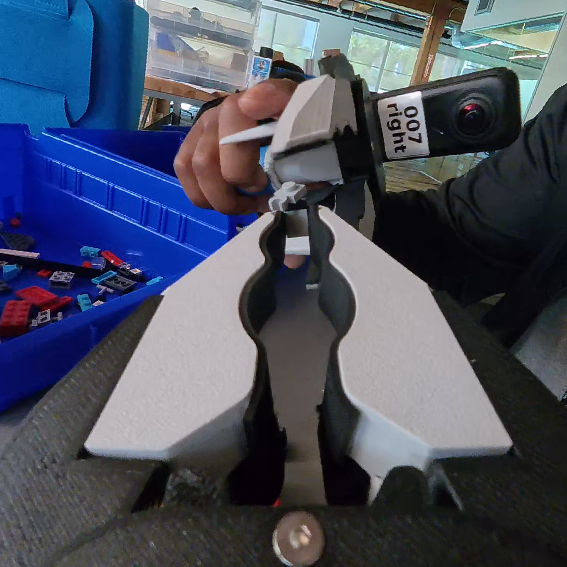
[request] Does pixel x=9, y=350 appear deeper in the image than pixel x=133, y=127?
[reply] no
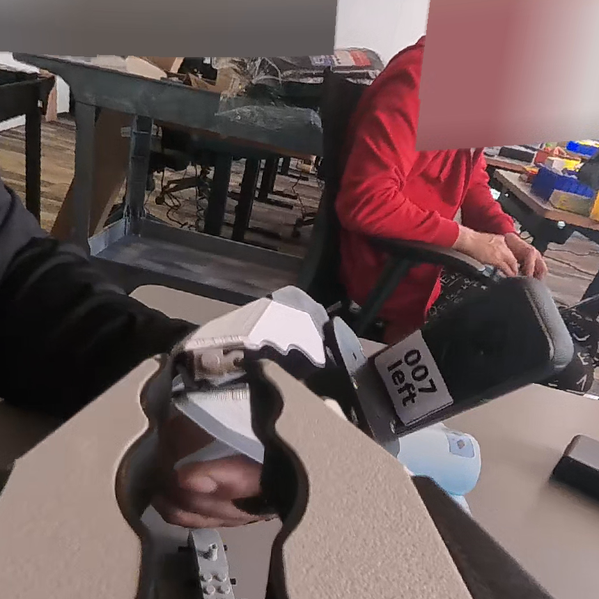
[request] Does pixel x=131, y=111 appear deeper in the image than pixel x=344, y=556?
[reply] yes
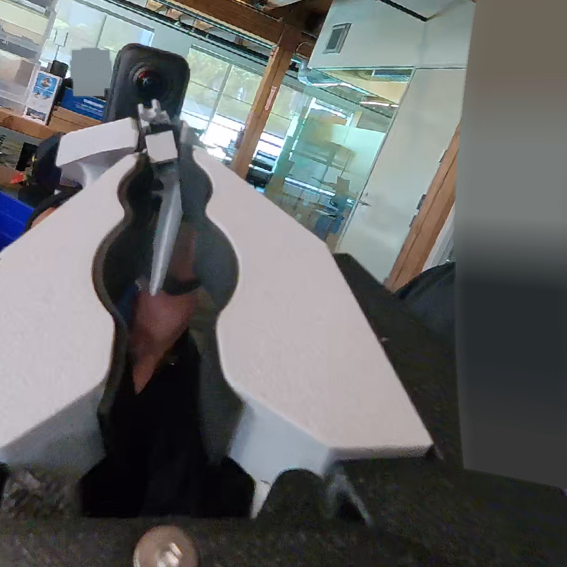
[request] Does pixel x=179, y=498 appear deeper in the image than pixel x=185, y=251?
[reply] yes
